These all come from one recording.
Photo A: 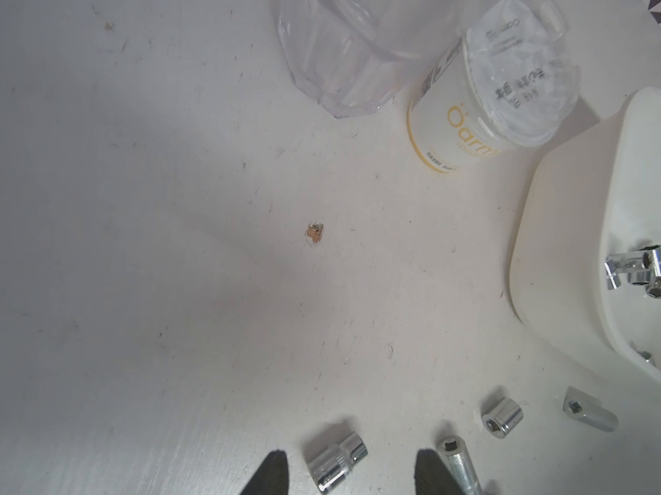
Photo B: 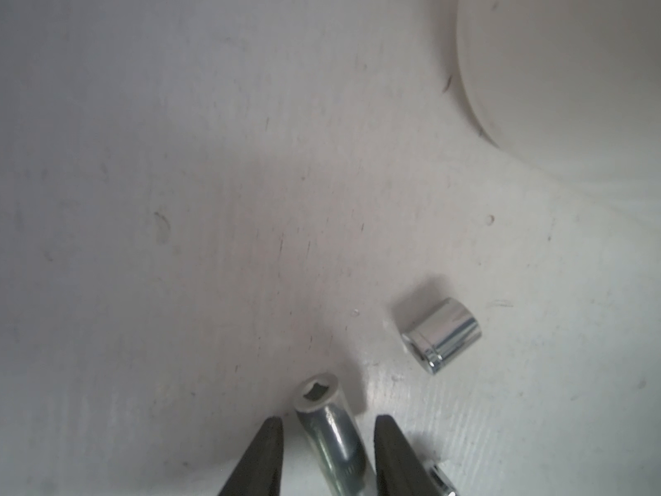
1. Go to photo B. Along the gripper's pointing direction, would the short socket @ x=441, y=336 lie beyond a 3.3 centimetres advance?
no
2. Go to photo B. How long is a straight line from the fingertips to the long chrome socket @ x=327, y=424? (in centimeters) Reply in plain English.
approx 0.9 centimetres
